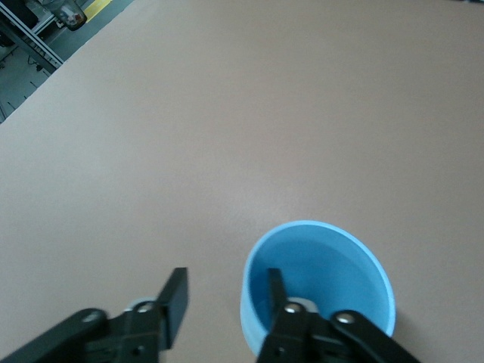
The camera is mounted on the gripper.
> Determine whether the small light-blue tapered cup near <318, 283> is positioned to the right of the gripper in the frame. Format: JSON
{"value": true}
